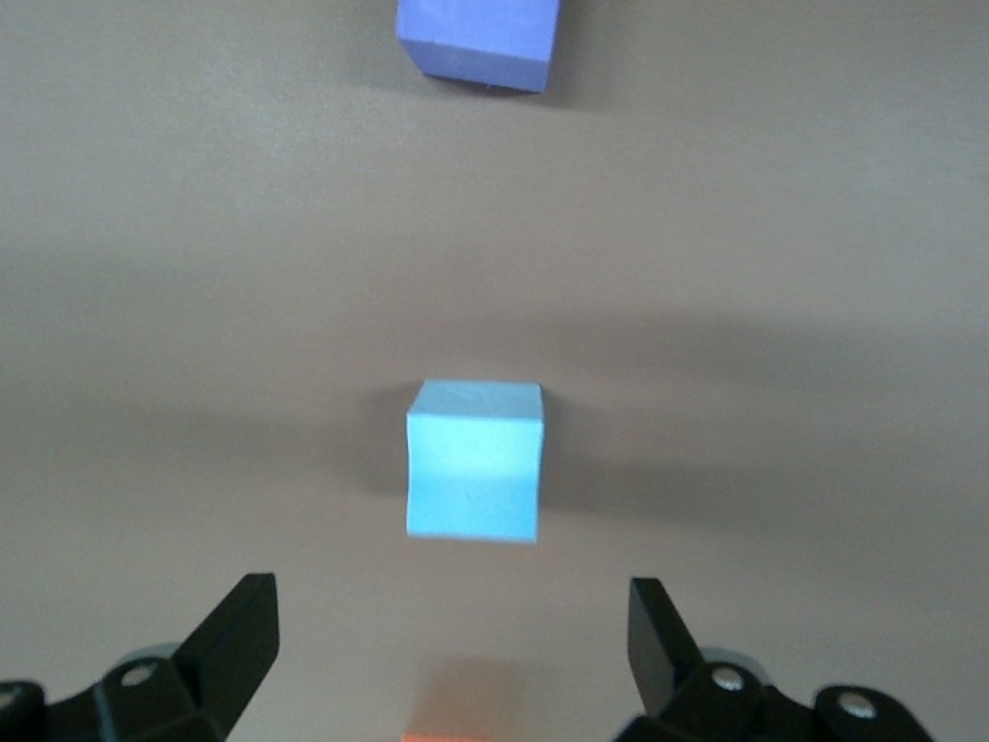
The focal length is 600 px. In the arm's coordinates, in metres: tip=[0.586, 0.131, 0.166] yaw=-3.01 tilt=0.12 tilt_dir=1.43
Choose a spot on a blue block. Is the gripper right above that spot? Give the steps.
Blue block: pixel (475, 458)
Spot straight below the gripper: (479, 450)
Error right in the picture ~ -0.003 m
Error up in the picture ~ -0.004 m
Picture right, in the arm's axes = (cos(yaw), sin(yaw)) = (cos(-3.01), sin(-3.01)) = (-0.991, -0.131)
Picture up, in the arm's axes = (-sin(yaw), cos(yaw)) = (0.131, -0.991)
Move = error right * picture right + error up * picture up = -0.003 * (-0.991, -0.131) + (-0.004) * (0.131, -0.991) = (0.002, 0.004) m
Goal = tip + move = (0.586, 0.131) + (0.002, 0.004) = (0.588, 0.135) m
Length of the move = sqrt(0.002**2 + 0.004**2) = 0.004 m
Lined up (within 0.02 m)? 0.004 < 0.02, so yes
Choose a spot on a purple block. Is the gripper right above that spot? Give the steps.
Purple block: pixel (476, 40)
Spot straight below the gripper: (479, 450)
Error right in the picture ~ 0.002 m
Error up in the picture ~ 0.167 m
Picture right, in the arm's axes = (cos(yaw), sin(yaw)) = (cos(-3.01), sin(-3.01)) = (-0.991, -0.131)
Picture up, in the arm's axes = (-sin(yaw), cos(yaw)) = (0.131, -0.991)
Move = error right * picture right + error up * picture up = 0.002 * (-0.991, -0.131) + 0.167 * (0.131, -0.991) = (0.020, -0.166) m
Goal = tip + move = (0.586, 0.131) + (0.020, -0.166) = (0.606, -0.035) m
Length of the move = sqrt(0.020**2 + (-0.166)**2) = 0.167 m
Lined up (within 0.02 m)? 0.167 >= 0.02, so no
